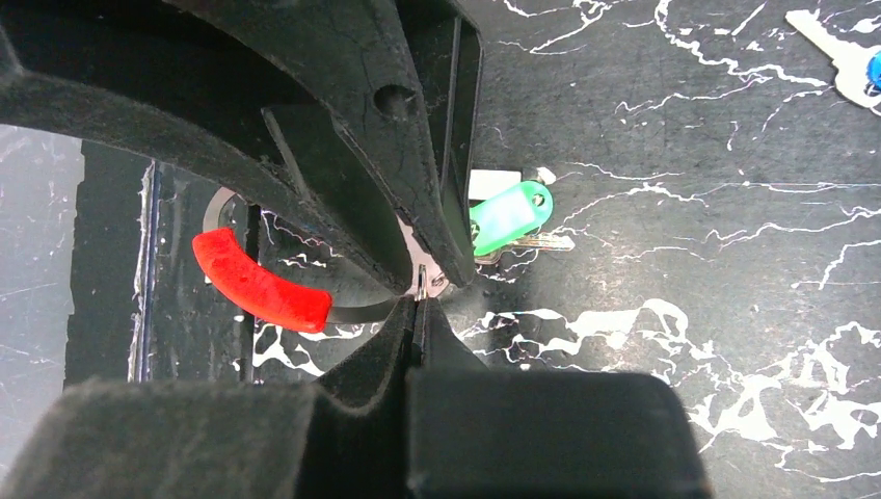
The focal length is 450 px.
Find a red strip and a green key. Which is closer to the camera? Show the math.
Red strip: pixel (292, 306), depth ~ 15.9 cm
Green key: pixel (512, 213), depth ~ 19.8 cm
Compare the depths: 15.9 < 19.8
Closer to the camera: red strip
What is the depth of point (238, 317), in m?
0.249
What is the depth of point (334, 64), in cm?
7.4
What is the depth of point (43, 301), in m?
0.275
